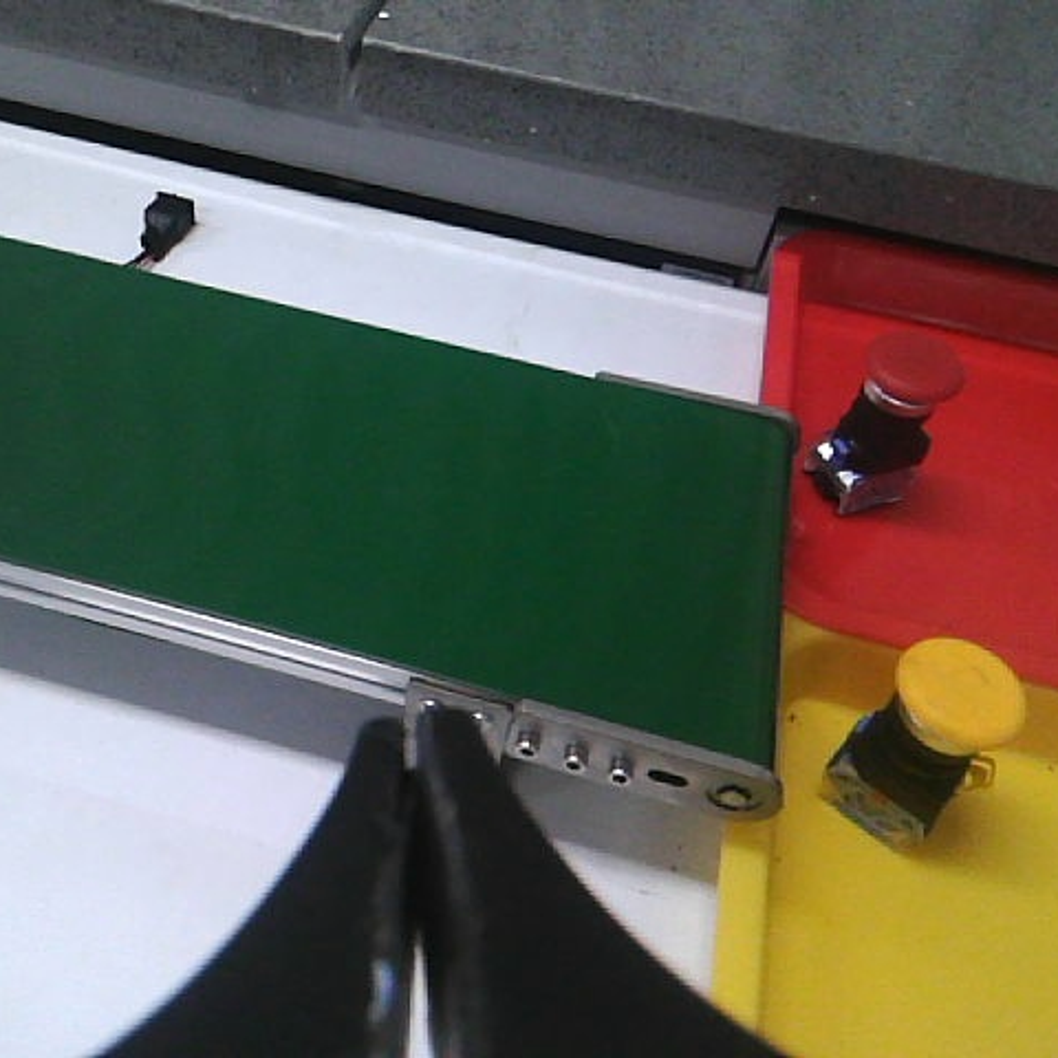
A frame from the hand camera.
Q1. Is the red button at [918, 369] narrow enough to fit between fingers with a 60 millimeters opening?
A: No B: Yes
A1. B

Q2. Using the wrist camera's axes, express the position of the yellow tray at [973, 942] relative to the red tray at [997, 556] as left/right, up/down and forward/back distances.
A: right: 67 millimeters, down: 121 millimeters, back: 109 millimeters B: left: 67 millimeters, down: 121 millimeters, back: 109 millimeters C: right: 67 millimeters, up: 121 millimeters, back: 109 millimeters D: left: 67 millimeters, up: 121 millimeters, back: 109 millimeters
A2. B

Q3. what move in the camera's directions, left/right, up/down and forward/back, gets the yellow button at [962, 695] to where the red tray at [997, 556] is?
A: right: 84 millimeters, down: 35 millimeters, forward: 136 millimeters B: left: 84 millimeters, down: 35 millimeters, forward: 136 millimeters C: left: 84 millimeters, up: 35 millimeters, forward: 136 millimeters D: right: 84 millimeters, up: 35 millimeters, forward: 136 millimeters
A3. D

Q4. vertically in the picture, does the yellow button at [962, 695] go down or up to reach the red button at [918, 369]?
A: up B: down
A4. A

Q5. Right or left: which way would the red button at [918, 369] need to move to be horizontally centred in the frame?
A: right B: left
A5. B

